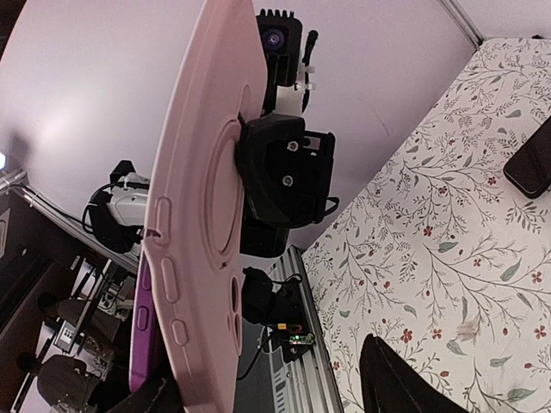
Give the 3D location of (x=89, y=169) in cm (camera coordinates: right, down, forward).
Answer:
(-45.7, -8.7, 61.3)

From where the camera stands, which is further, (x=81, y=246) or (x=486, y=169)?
(x=81, y=246)

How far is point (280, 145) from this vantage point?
169mm

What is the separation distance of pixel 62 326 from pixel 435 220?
3620mm

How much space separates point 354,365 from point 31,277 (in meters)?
5.228

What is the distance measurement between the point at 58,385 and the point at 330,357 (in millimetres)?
3100

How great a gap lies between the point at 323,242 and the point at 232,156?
55.7cm

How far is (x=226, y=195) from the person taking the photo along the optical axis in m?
0.106

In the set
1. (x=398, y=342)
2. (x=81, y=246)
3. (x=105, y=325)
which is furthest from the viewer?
(x=105, y=325)

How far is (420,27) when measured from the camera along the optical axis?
542 mm

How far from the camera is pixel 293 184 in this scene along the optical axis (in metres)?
0.176

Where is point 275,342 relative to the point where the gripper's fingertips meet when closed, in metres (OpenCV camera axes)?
(-0.005, 0.232, 0.471)

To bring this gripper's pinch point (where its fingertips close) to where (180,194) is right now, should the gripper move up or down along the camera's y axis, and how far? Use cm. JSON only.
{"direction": "up", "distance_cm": 5.5}

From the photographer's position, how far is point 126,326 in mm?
2730

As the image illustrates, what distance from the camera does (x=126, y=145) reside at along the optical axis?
60.3 cm

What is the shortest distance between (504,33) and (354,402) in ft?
2.581

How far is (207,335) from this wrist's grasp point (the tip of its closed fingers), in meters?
0.029

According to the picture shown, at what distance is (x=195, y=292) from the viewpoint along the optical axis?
0.076 m

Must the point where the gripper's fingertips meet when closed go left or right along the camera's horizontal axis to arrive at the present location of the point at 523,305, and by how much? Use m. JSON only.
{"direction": "right", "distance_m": 0.265}

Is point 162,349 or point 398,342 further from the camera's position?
point 398,342

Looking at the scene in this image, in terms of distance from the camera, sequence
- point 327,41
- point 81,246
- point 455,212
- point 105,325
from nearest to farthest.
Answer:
point 455,212 < point 327,41 < point 81,246 < point 105,325

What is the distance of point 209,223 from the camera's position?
9.0cm

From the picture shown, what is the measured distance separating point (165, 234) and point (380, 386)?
0.078 m

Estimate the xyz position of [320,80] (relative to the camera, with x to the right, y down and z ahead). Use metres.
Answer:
(0.094, -0.267, 0.588)

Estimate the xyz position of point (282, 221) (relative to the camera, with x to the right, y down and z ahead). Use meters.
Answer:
(0.004, 0.010, 0.178)

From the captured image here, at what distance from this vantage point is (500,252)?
28.5 cm

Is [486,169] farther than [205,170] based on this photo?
Yes
